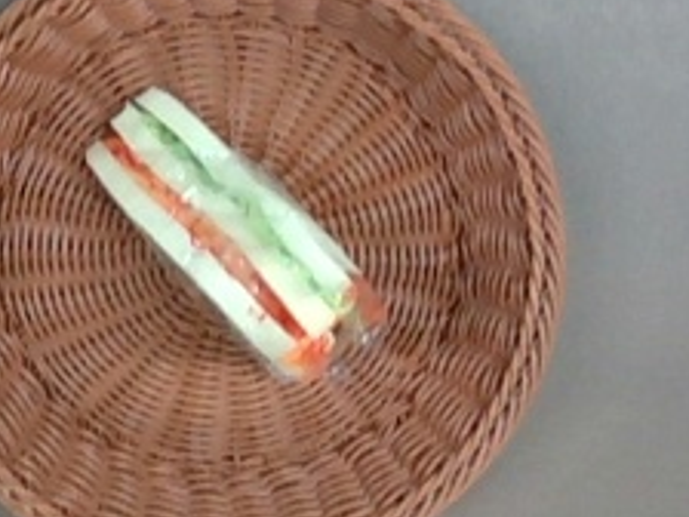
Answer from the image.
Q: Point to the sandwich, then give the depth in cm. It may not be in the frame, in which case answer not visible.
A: (229, 229), 50.5 centimetres
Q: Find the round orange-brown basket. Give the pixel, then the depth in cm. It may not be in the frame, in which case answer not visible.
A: (38, 370), 56.8 centimetres
